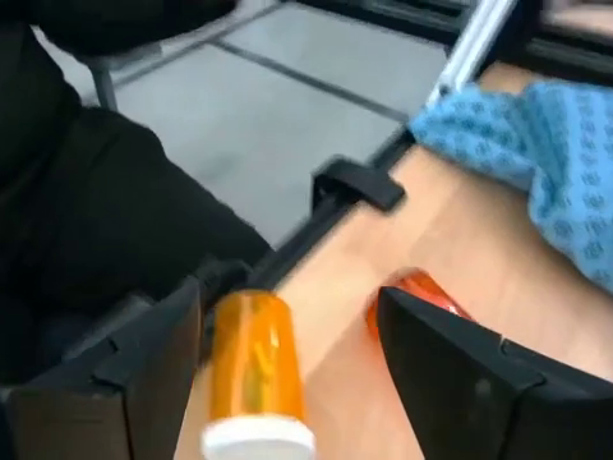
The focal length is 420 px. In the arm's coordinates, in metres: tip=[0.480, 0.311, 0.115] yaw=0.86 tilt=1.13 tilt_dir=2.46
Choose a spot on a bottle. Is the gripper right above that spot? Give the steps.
Bottle: at (254, 429)
Going straight down, the gripper lands at: (285, 400)
Error right in the image ≈ -0.011 m
Error up in the image ≈ -0.011 m
Image right, in the arm's axes = (cos(yaw), sin(yaw)) = (cos(0.86), sin(0.86)) = (0.652, 0.758)
Image up, in the arm's axes = (-sin(yaw), cos(yaw)) = (-0.758, 0.652)
Move = error right × image right + error up × image up = -0.011 × (0.652, 0.758) + (-0.011) × (-0.758, 0.652) = (0.001, -0.016) m
New position = tip + move = (0.480, 0.311) + (0.001, -0.016) = (0.481, 0.295) m
Distance to move = √(0.001² + (-0.016)²) = 0.016 m
Lined up (within 0.02 m)? 0.016 < 0.02, so yes
